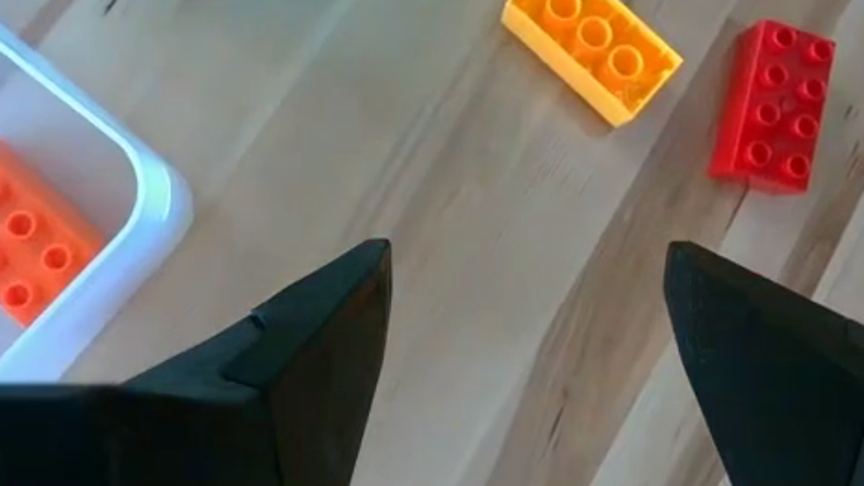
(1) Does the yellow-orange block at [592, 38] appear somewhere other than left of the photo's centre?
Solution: yes
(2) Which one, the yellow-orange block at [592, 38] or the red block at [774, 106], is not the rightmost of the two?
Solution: the yellow-orange block
